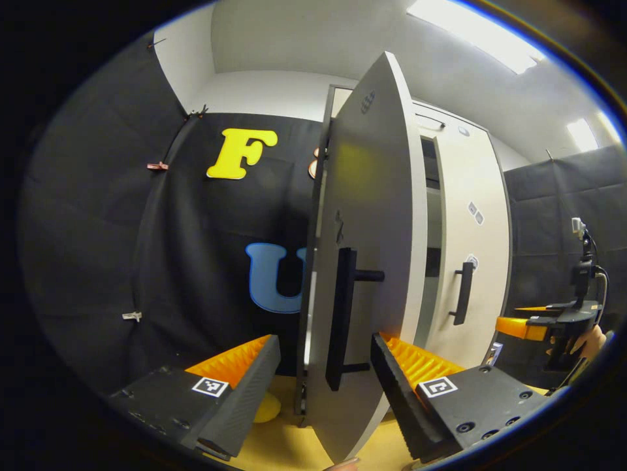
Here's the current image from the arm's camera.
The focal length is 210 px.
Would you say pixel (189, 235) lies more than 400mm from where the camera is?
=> Yes
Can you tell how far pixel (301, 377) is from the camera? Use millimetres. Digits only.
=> 372
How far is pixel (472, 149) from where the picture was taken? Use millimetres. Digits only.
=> 437
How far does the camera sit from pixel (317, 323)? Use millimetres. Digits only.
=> 351
